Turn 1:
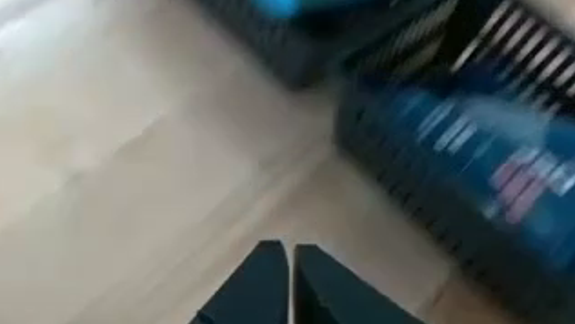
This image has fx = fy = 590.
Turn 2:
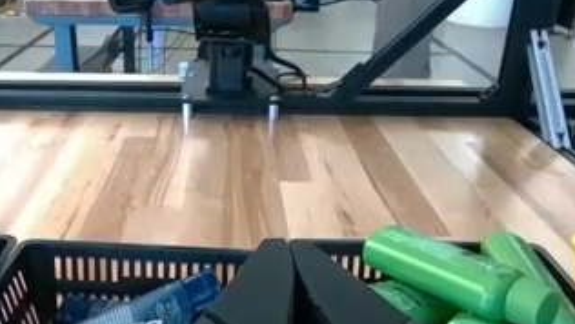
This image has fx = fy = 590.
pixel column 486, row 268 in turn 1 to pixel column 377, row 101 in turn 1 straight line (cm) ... 8.1
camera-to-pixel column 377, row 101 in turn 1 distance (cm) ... 25.5
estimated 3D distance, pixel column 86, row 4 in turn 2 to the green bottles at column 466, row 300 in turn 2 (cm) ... 172.4
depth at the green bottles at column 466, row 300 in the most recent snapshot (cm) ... 29.7
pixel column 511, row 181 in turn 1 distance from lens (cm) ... 23.2
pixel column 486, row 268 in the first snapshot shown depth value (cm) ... 24.1
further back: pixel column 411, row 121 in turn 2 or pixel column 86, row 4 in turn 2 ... pixel column 86, row 4 in turn 2
